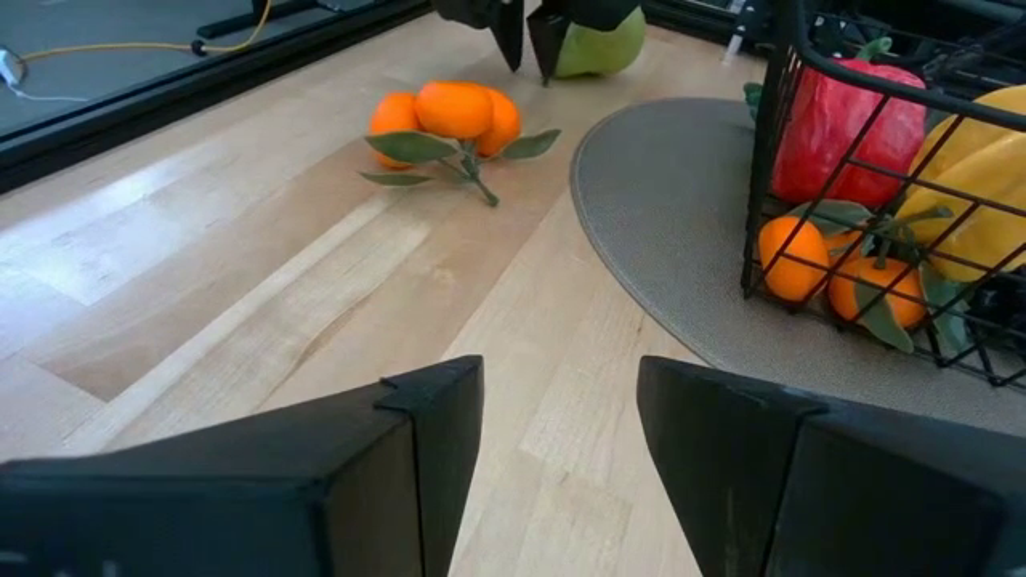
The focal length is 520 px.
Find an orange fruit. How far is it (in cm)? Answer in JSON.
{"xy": [454, 103], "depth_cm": 29.0}
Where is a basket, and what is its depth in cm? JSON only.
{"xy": [967, 335], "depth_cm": 28.0}
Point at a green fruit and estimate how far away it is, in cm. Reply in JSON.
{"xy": [600, 53], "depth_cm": 45.3}
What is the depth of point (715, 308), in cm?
27.7
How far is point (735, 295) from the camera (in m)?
0.29
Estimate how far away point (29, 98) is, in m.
1.69
